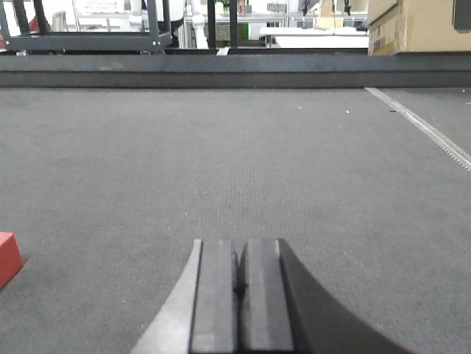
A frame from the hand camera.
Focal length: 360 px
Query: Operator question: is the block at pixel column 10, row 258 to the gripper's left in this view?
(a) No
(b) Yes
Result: b
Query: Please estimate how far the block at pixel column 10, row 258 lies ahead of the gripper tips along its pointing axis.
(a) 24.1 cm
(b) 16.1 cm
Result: b
